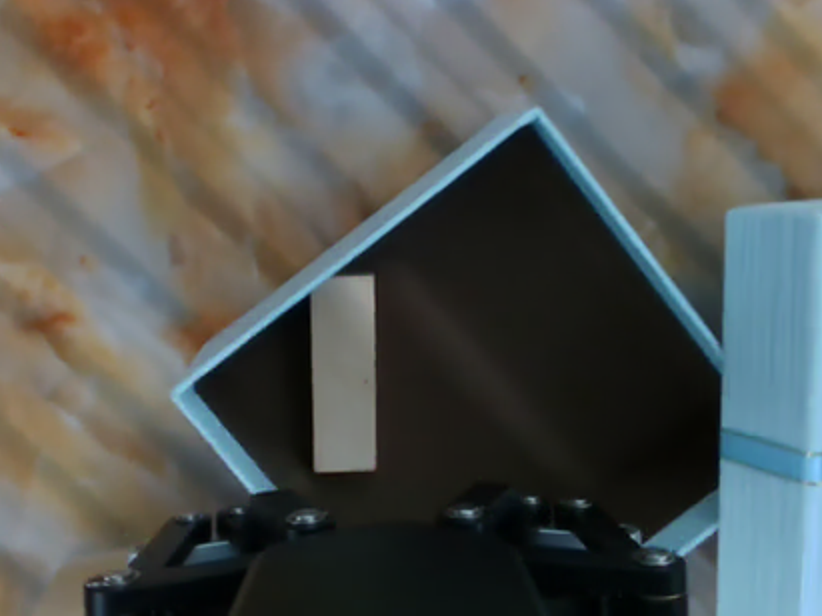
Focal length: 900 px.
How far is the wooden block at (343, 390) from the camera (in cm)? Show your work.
Real span ~ 7.4 cm
Endpoints: (343, 277), (343, 471)
Span in the image = 471 - 277 = 194 px
Distance from the camera = focal length * real span / span in the image = 900 * 7.4 / 194 = 34.3 cm
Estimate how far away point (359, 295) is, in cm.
33.4
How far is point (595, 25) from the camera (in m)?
0.34
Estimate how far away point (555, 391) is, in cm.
35.7
